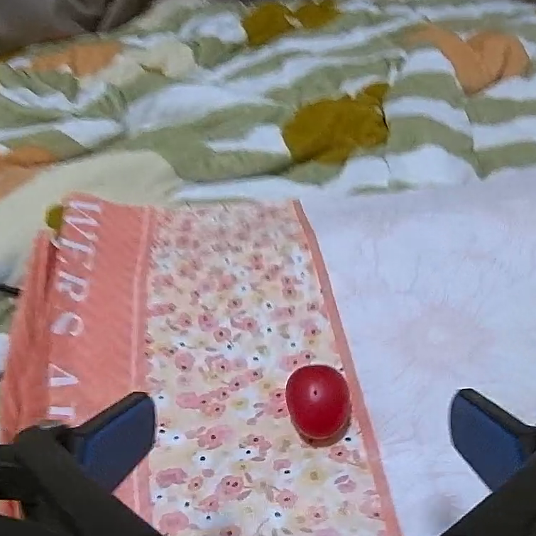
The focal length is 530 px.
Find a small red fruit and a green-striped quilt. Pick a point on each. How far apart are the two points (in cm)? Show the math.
Small red fruit: at (316, 393), depth ≈ 23.2 cm
Green-striped quilt: at (202, 99), depth ≈ 77.8 cm
Gap in the image plane ≈ 36.6 cm
Depth gap = 77.8 - 23.2 = 54.6 cm
Total distance = √(gap in the image plane² + depth gap²) = √(36.6² + 54.6²) = 65.7 cm
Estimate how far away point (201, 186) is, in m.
0.67
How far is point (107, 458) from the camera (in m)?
0.11
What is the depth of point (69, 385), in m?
0.26
